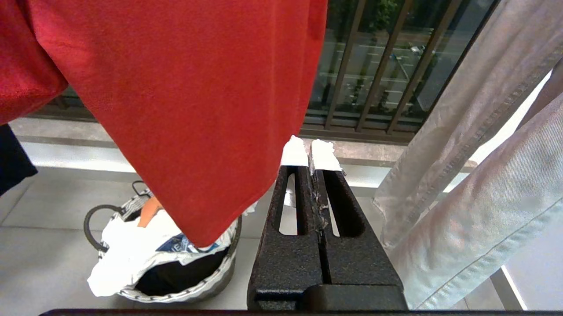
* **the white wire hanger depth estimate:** No white wire hanger visible
* **measured depth of the round woven laundry basket:** 27.8 inches
